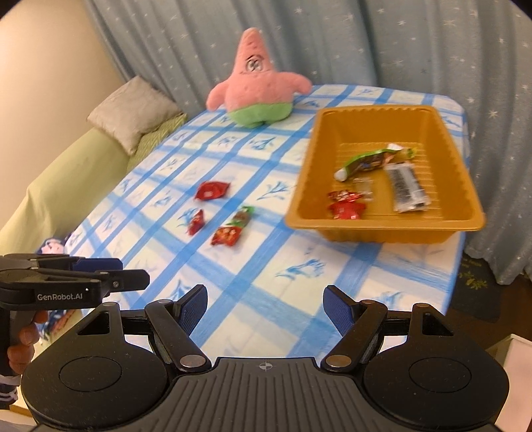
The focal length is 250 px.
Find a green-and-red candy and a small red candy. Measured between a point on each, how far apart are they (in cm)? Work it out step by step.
Green-and-red candy: at (244, 217), depth ~ 36.8 cm
Small red candy: at (196, 222), depth ~ 39.3 cm
Gap in the image plane ~ 8.1 cm
Depth gap = 39.3 - 36.8 = 2.5 cm
Straight-line distance = sqrt(gap in the image plane**2 + depth gap**2) = sqrt(8.1**2 + 2.5**2) = 8.5 cm
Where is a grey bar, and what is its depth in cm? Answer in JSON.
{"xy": [407, 193], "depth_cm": 28.2}
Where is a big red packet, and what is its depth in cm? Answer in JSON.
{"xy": [212, 190], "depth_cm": 43.8}
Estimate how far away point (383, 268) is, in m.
0.26
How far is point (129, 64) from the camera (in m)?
1.20
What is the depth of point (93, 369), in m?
0.04
